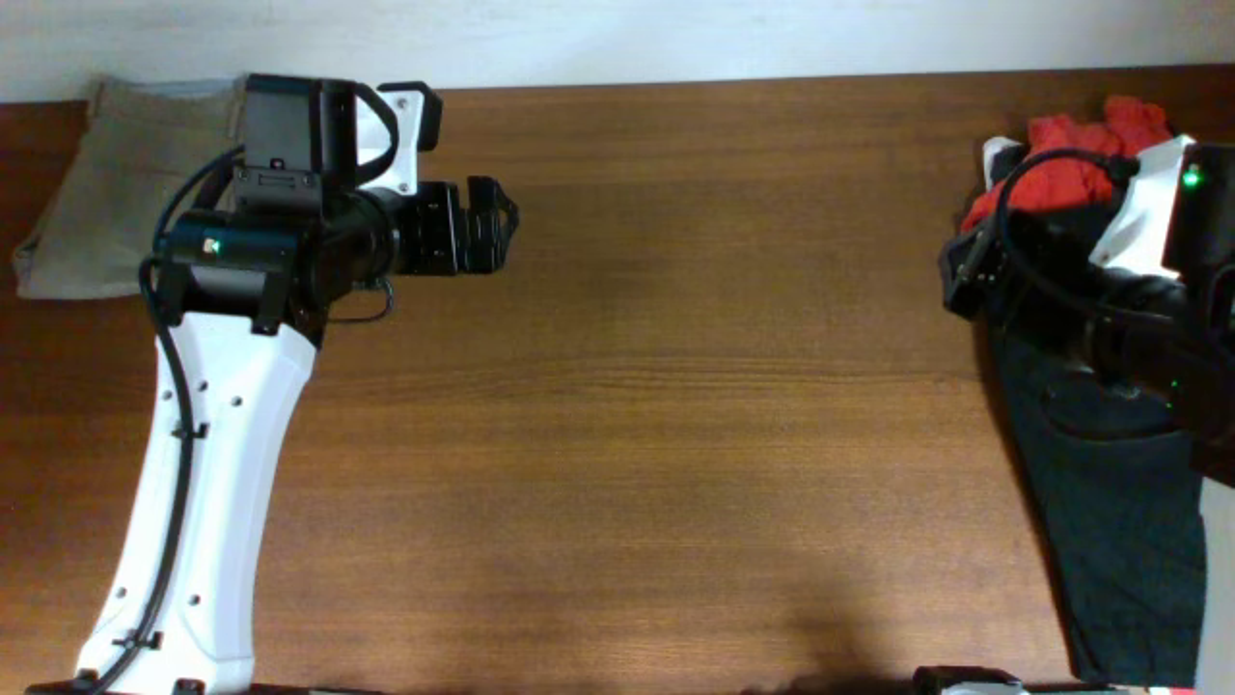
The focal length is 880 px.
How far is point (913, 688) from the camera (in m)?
0.71
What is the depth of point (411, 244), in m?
0.59
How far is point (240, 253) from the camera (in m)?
0.44
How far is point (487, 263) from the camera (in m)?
0.62
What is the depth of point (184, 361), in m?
0.43
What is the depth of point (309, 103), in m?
0.48
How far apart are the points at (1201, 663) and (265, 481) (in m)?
0.45
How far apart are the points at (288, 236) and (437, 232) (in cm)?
16.3
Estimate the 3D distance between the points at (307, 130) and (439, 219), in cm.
13.1
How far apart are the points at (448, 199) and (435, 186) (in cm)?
1.3
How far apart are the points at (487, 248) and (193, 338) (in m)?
0.23
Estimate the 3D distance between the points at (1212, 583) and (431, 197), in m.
0.49
